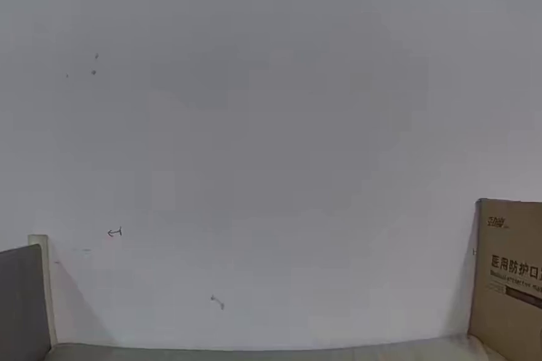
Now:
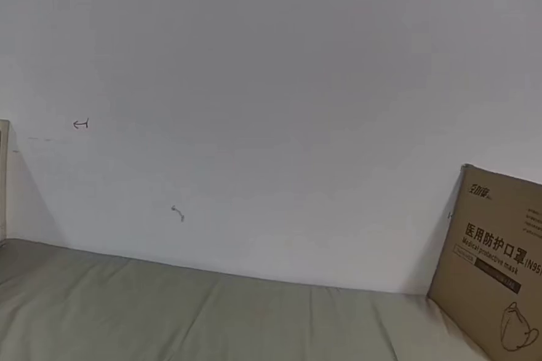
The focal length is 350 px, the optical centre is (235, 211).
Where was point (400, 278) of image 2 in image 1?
[439, 322]
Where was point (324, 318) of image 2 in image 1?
out of view
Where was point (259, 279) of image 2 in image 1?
[304, 350]
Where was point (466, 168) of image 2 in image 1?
[480, 203]
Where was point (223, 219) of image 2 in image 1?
[260, 300]
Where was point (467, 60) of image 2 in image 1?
[458, 100]
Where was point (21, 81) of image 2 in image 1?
[53, 197]
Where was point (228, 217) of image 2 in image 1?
[265, 297]
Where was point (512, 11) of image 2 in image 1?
[490, 37]
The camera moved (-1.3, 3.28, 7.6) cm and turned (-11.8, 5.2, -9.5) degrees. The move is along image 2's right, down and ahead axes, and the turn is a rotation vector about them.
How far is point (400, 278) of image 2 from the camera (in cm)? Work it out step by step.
Same point in image 1: (439, 322)
Lens distortion: too large to triangulate
Depth ≈ 113.9 cm
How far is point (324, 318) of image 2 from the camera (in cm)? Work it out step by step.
Same point in image 1: out of view, so can't triangulate
Depth ≈ 88.3 cm
